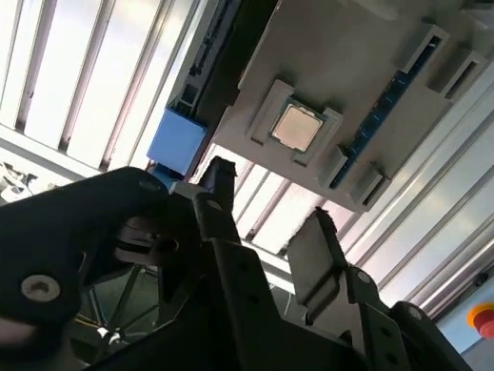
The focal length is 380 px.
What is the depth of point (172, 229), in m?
0.105
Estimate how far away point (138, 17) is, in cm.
29.4
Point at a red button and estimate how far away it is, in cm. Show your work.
Position in the image: (489, 323)
Edge pixels: (491, 310), (491, 338)
Size in pixels = 338 - 310 = 28 px
True size ≈ 2.9 cm
Depth = focal length × true size / size in pixels = 380 × 2.9 / 28 = 39.4 cm
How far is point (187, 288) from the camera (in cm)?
9.7
